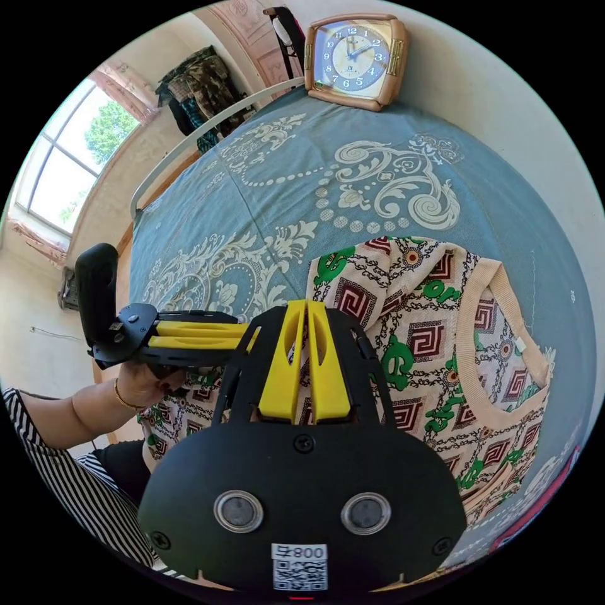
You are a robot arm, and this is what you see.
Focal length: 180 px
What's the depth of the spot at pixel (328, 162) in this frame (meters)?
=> About 0.271 m
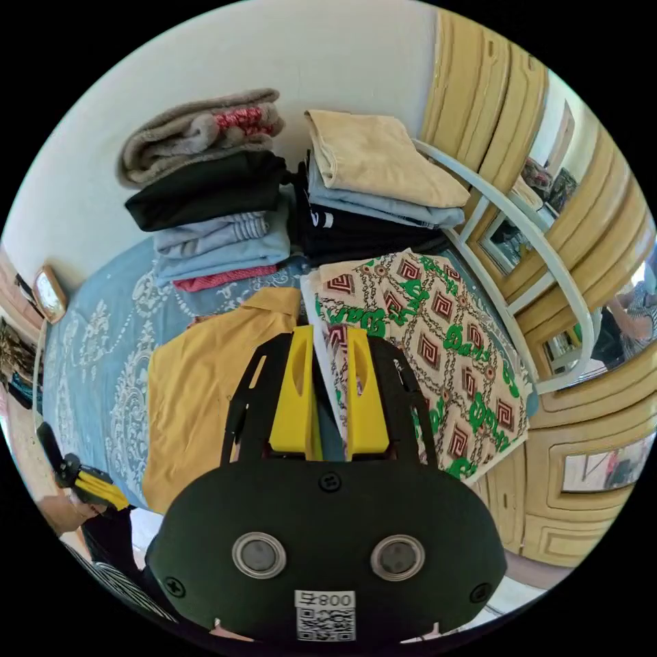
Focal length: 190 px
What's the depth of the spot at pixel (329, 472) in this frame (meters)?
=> About 0.047 m
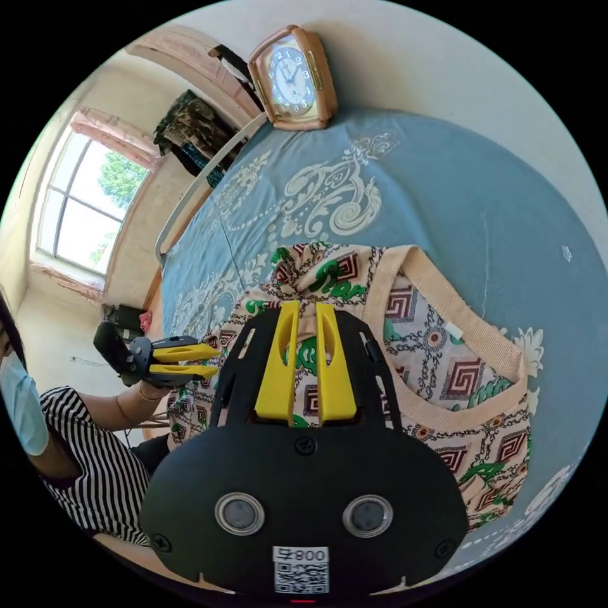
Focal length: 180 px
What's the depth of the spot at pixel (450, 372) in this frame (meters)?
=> About 0.147 m
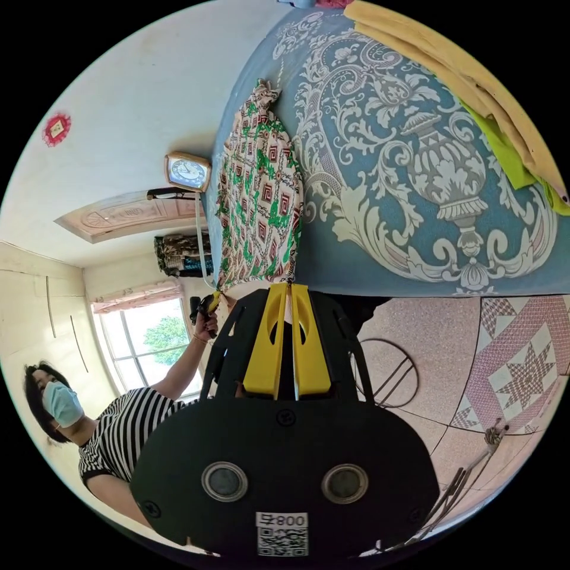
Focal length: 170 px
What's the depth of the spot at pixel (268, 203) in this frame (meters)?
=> About 0.353 m
